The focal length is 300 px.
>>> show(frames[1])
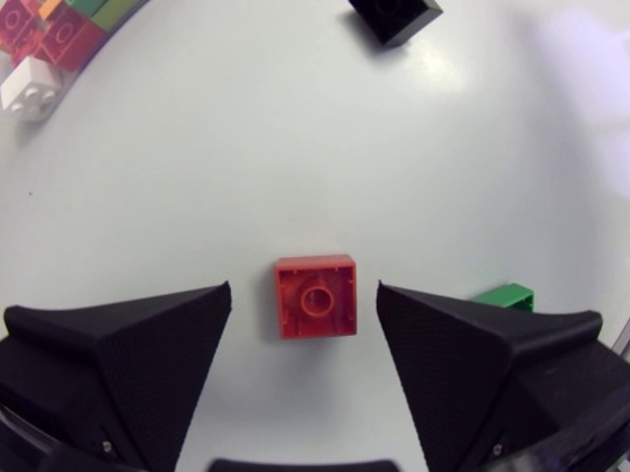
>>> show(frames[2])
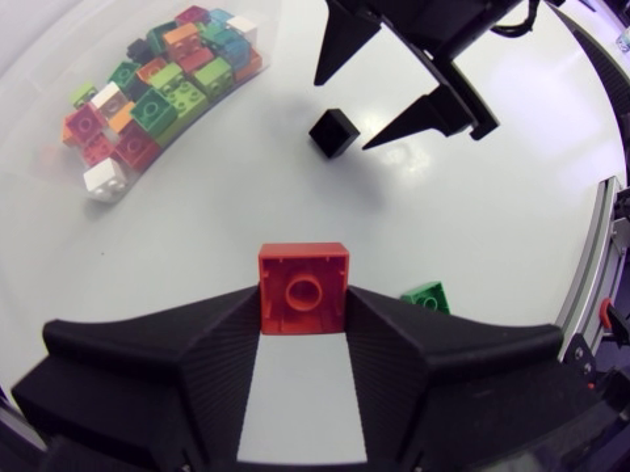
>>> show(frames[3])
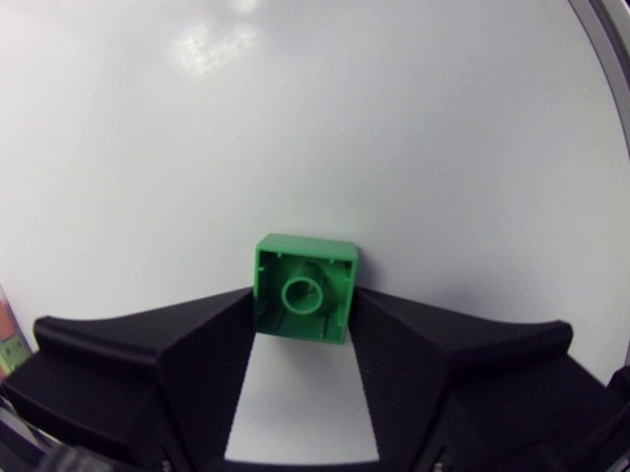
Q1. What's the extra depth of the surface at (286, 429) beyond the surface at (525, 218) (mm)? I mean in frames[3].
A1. 33

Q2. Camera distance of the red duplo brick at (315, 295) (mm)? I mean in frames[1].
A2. 120

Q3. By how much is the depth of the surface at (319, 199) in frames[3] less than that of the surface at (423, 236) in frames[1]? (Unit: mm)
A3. 30

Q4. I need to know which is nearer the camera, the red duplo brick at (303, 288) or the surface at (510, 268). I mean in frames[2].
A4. red duplo brick at (303, 288)

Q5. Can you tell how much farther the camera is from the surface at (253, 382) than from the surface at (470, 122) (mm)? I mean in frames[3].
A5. 33

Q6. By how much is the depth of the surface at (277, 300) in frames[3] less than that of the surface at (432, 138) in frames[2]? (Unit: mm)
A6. 172

